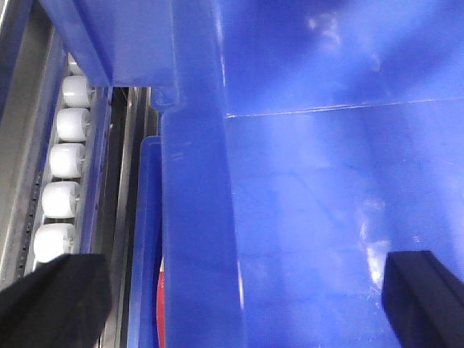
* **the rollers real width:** 3.0 cm
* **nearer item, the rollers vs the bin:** the bin
